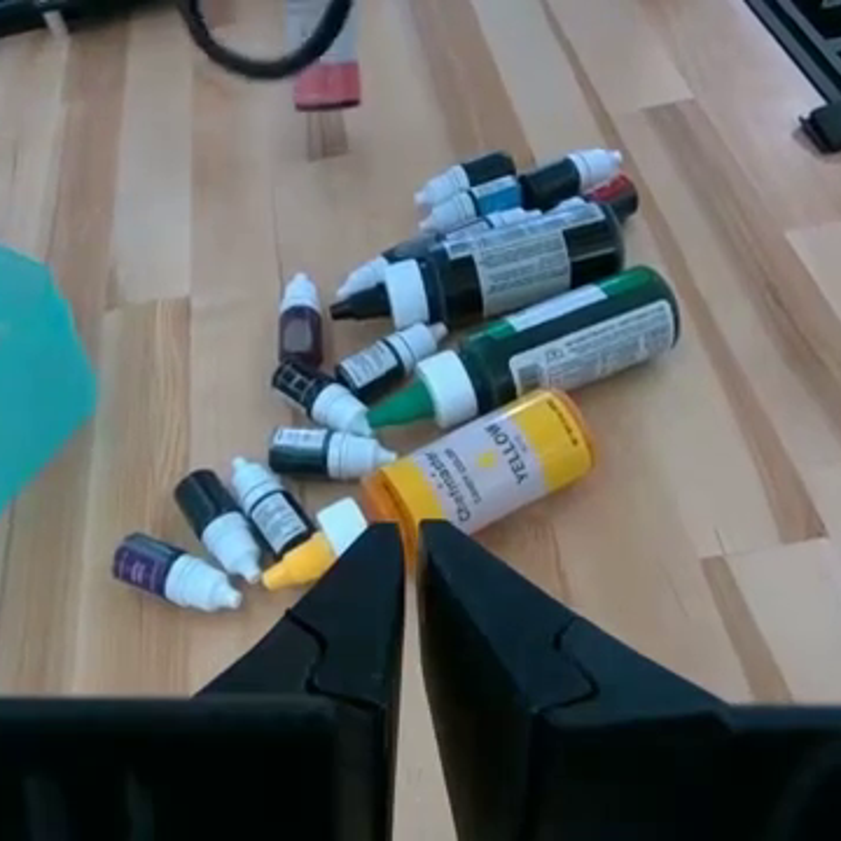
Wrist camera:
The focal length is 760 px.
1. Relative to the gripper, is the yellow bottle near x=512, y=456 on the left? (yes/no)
No
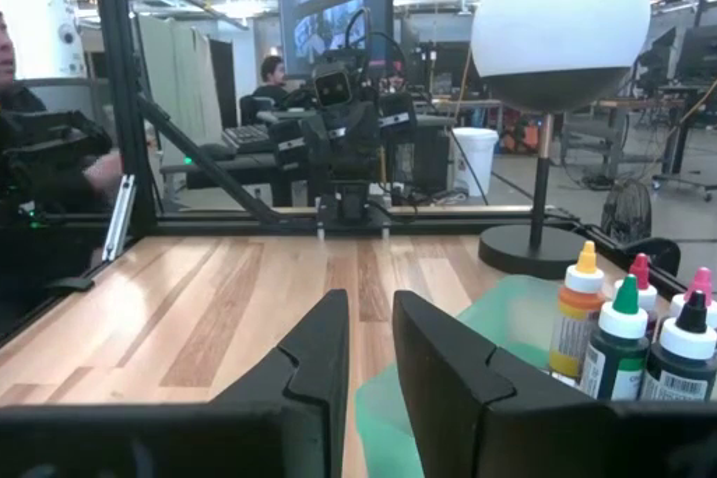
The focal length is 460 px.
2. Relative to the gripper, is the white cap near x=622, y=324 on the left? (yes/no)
No
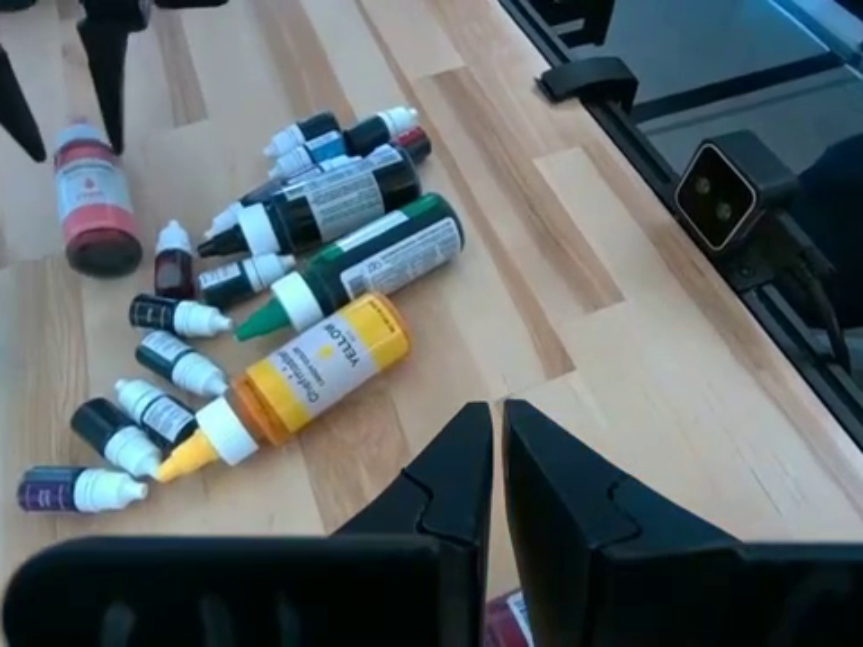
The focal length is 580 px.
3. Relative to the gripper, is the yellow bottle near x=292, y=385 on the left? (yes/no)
Yes
